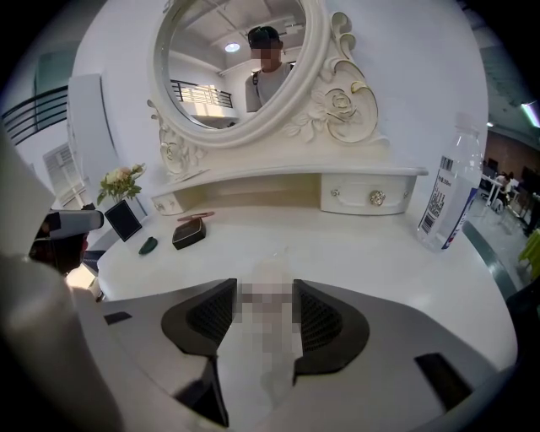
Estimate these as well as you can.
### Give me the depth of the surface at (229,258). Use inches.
7.0in.

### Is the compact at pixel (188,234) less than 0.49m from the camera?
Yes.

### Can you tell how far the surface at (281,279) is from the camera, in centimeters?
13.6cm.

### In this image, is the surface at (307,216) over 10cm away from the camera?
Yes.

